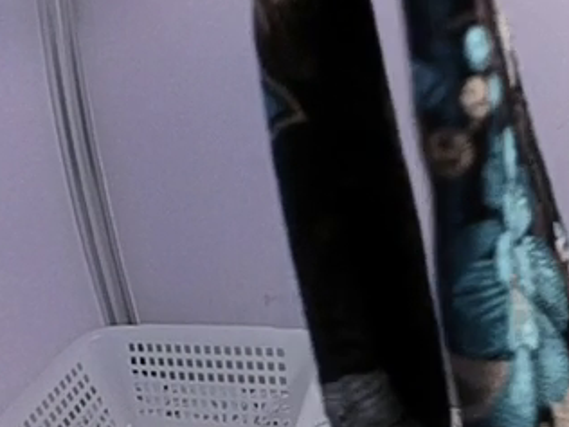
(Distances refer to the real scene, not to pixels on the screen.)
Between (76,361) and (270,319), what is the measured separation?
0.227 metres

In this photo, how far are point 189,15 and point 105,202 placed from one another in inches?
9.70

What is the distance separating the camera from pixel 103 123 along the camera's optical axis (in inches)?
26.76

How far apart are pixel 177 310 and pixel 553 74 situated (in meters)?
0.500

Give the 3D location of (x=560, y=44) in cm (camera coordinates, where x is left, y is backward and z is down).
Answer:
(-23.3, -47.8, -14.9)

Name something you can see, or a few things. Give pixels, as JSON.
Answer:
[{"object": "tie", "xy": [512, 336]}]

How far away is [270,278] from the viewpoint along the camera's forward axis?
2.199 feet

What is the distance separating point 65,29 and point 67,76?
0.171 ft

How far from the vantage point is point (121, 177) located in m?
0.697

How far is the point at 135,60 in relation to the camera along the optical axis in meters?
0.636

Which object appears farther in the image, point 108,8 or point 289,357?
point 108,8

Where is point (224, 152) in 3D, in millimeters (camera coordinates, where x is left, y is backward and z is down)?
(63, -635, -63)

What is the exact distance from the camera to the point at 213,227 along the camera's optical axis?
2.209 ft

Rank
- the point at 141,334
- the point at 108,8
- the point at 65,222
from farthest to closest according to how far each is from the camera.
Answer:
the point at 65,222, the point at 108,8, the point at 141,334

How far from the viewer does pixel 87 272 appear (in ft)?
2.361

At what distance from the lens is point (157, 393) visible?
0.589 meters

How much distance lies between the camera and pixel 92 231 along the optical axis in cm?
71.0

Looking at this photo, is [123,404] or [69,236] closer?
[123,404]
